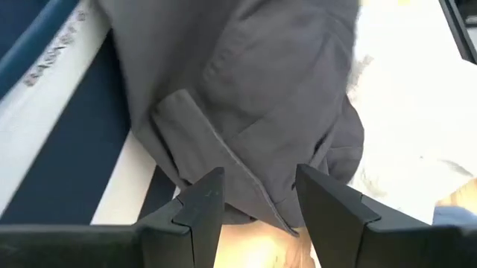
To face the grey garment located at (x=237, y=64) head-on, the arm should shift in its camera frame up.
